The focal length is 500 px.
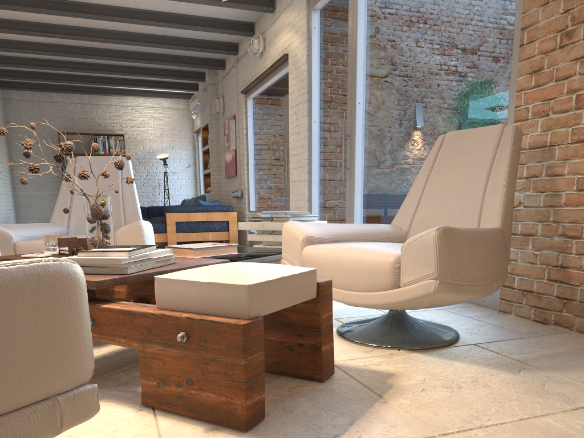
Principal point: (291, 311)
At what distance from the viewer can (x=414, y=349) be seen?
7.02 ft

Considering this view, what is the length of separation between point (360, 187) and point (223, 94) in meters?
5.26

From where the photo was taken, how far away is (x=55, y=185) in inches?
428

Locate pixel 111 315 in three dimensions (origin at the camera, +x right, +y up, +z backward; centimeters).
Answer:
(-56, -1, -155)

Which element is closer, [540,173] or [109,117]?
[540,173]

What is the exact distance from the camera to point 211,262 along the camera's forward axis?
2.05 m

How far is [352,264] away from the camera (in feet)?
6.82

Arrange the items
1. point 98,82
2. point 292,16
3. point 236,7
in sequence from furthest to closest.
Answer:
point 98,82
point 236,7
point 292,16

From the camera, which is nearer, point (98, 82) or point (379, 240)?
point (379, 240)

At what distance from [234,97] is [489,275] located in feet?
23.4

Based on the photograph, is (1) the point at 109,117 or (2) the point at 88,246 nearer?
(2) the point at 88,246

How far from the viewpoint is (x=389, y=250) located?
79.0 inches

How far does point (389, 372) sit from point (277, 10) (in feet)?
18.1

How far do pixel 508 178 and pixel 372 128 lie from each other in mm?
2180

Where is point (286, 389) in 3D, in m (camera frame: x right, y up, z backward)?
(-0.02, -0.26, -1.69)

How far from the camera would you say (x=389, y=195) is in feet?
13.3

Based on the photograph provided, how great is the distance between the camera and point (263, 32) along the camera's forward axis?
251 inches

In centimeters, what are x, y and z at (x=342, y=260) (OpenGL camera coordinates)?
(22, 22, -213)

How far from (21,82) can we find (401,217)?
995 centimetres

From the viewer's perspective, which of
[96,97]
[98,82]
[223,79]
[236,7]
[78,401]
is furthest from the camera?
[96,97]

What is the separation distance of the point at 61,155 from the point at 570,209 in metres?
2.32

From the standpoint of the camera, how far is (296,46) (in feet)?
17.7

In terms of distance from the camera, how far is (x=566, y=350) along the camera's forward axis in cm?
211
